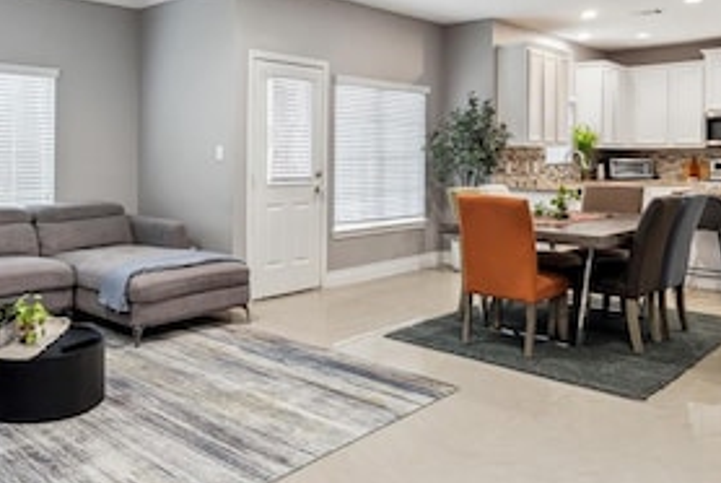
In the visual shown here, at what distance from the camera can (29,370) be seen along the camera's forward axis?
9.90ft

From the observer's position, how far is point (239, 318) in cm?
533

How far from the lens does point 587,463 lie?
126 inches

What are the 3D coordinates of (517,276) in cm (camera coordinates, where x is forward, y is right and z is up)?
(461, 89, -20)

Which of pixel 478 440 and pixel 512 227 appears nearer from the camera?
pixel 478 440

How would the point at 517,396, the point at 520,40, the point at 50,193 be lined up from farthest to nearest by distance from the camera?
the point at 520,40 → the point at 50,193 → the point at 517,396

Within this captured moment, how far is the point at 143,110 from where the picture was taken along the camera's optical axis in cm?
628

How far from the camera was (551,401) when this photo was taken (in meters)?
3.95

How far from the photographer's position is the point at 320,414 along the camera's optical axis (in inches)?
139

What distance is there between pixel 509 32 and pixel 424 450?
609cm

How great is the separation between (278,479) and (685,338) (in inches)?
139

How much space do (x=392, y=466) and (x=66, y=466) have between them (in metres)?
1.34

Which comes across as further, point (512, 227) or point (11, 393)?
point (512, 227)

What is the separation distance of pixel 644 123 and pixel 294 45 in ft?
18.2

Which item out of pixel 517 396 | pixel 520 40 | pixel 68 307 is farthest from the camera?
pixel 520 40

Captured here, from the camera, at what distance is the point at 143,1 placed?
6141 mm

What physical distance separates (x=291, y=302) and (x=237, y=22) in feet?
7.86

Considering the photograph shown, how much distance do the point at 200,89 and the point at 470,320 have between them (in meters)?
2.85

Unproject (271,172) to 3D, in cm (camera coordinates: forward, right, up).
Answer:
(597, -81, 60)

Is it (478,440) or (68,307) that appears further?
(68,307)

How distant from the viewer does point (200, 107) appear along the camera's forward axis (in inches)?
228

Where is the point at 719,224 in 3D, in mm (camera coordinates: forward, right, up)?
(6811, 2942, 184)

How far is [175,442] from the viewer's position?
3037 mm
